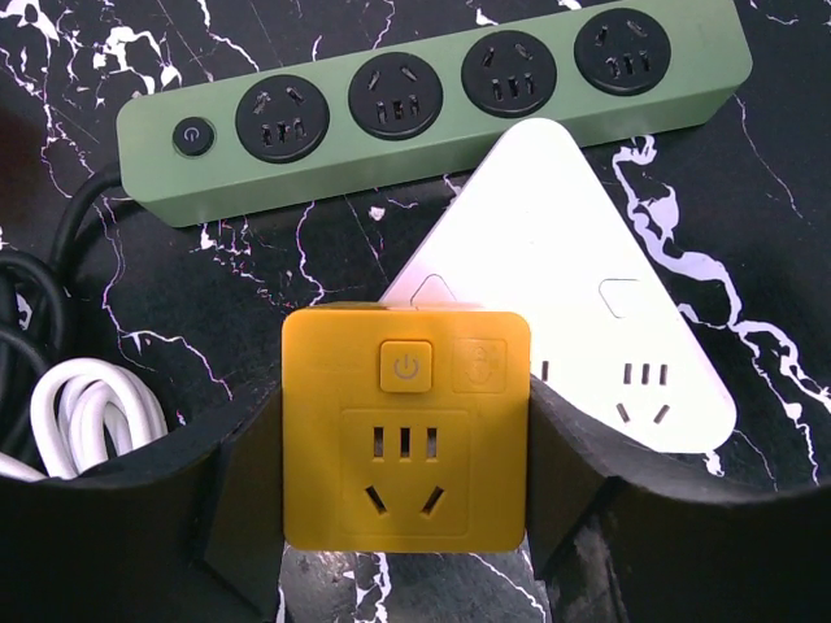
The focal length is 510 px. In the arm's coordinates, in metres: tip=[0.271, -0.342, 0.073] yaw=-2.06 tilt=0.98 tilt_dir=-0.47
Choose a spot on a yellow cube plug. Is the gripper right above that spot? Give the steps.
Yellow cube plug: pixel (405, 428)
Where the gripper would land: (410, 381)
Error right in the picture ≈ 0.000 m
Error up in the picture ≈ -0.010 m
Picture right, in the arm's axes = (cos(yaw), sin(yaw)) = (cos(-2.06), sin(-2.06)) = (-0.470, -0.883)
Picture up, in the arm's axes = (-sin(yaw), cos(yaw)) = (0.883, -0.470)
Move = error right × picture right + error up × picture up = 0.000 × (-0.470, -0.883) + (-0.010) × (0.883, -0.470) = (-0.009, 0.005) m
Goal = tip + move = (0.271, -0.342) + (-0.009, 0.005) = (0.262, -0.337) m
Distance to move = √((-0.009)² + 0.005²) = 0.010 m
Lined up (within 0.02 m)? 0.010 < 0.02, so yes
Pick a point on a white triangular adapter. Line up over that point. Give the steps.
White triangular adapter: pixel (570, 325)
Where the gripper would land: (410, 381)
Error right in the picture ≈ 0.054 m
Error up in the picture ≈ 0.020 m
Picture right, in the arm's axes = (cos(yaw), sin(yaw)) = (cos(-2.06), sin(-2.06)) = (-0.470, -0.883)
Picture up, in the arm's axes = (-sin(yaw), cos(yaw)) = (0.883, -0.470)
Move = error right × picture right + error up × picture up = 0.054 × (-0.470, -0.883) + 0.020 × (0.883, -0.470) = (-0.008, -0.057) m
Goal = tip + move = (0.271, -0.342) + (-0.008, -0.057) = (0.263, -0.399) m
Distance to move = √((-0.008)² + (-0.057)²) = 0.058 m
Already lined up (within 0.02 m)? 0.058 ≥ 0.02, so no
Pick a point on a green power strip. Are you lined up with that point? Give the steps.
Green power strip: pixel (429, 104)
Where the gripper would land: (410, 381)
Error right in the picture ≈ 0.005 m
Error up in the picture ≈ 0.105 m
Picture right, in the arm's axes = (cos(yaw), sin(yaw)) = (cos(-2.06), sin(-2.06)) = (-0.470, -0.883)
Picture up, in the arm's axes = (-sin(yaw), cos(yaw)) = (0.883, -0.470)
Move = error right × picture right + error up × picture up = 0.005 × (-0.470, -0.883) + 0.105 × (0.883, -0.470) = (0.090, -0.054) m
Goal = tip + move = (0.271, -0.342) + (0.090, -0.054) = (0.361, -0.396) m
Distance to move = √(0.090² + (-0.054)²) = 0.105 m
Lined up (within 0.02 m)? 0.105 ≥ 0.02, so no
